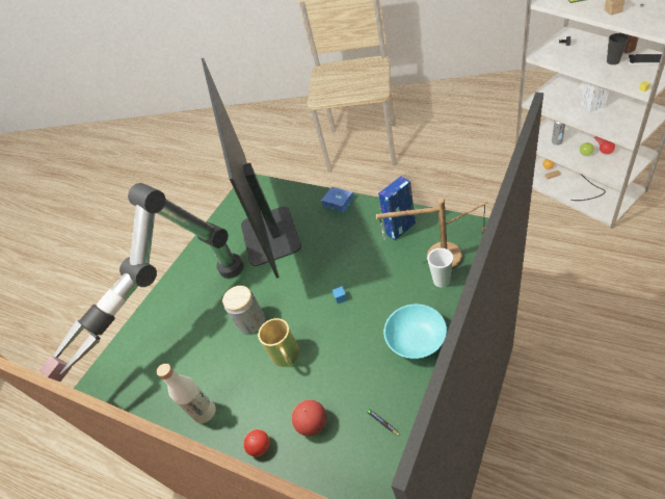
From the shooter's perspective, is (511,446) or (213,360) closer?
(213,360)

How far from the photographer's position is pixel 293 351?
135.5cm

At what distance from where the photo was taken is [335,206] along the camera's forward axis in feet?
5.600

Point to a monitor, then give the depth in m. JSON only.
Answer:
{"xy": [284, 219], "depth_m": 1.727}

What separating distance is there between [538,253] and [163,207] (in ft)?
5.692

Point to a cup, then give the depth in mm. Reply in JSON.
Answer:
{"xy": [441, 260], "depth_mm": 1420}

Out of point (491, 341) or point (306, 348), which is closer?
point (491, 341)

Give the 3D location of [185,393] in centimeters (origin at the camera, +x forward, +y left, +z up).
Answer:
(121.7, 33.8, -33.2)

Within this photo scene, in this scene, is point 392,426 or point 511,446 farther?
point 511,446

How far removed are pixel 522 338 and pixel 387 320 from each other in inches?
39.55

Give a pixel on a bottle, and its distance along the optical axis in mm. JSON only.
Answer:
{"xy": [187, 394], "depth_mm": 1221}

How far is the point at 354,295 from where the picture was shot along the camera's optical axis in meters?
1.478

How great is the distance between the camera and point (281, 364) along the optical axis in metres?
1.368

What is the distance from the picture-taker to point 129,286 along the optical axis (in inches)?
50.96

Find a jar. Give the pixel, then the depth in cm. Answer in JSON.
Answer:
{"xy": [243, 309], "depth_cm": 138.7}

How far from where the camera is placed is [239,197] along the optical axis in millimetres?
1187

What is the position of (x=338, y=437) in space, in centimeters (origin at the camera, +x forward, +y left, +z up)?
(122.2, -1.4, -44.5)

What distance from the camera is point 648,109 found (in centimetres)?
185.4

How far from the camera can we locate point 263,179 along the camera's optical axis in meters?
1.902

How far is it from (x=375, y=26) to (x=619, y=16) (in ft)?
4.200

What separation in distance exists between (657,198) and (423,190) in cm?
115.8
